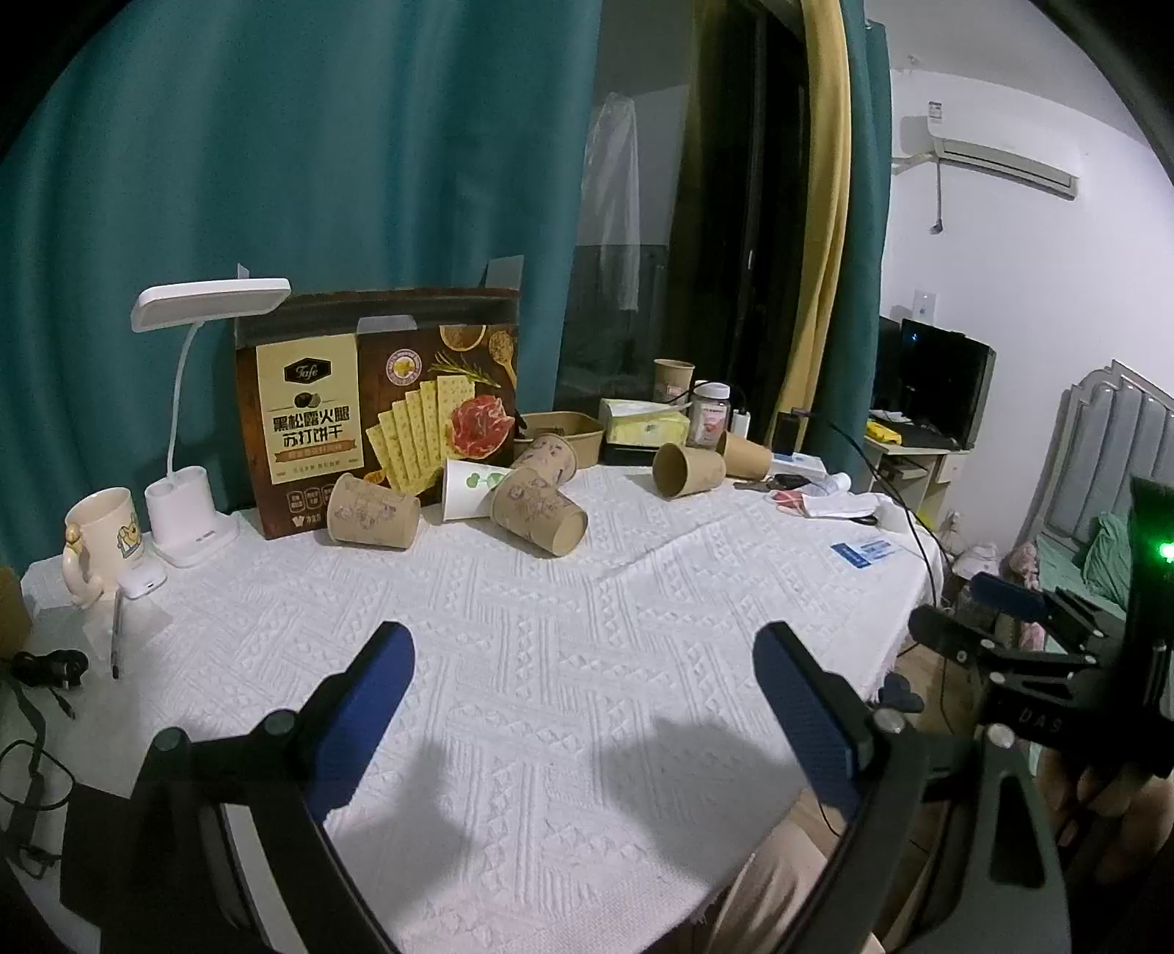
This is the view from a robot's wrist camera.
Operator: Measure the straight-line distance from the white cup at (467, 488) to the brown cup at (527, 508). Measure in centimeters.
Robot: 7.9
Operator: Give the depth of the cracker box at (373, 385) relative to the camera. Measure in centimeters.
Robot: 43.1
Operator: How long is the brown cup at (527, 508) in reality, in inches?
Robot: 4.0
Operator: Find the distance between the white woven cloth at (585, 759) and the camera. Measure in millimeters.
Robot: 248
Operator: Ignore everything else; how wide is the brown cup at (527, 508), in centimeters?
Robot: 6.0
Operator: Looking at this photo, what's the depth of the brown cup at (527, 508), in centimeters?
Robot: 44.4
